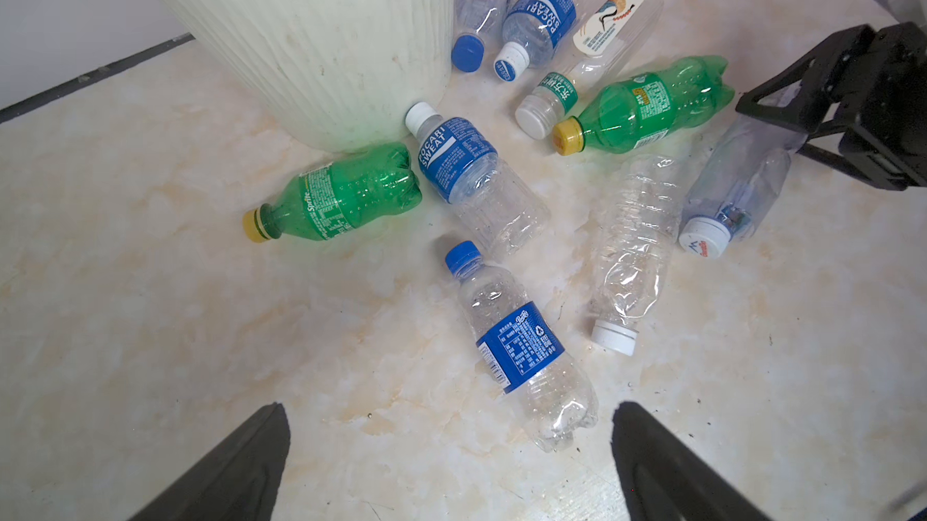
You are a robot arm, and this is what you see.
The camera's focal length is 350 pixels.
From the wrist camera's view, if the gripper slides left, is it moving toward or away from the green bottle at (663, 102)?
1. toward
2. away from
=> 2.
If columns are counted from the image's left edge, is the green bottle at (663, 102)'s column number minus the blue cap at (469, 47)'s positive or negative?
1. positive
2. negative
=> 1.
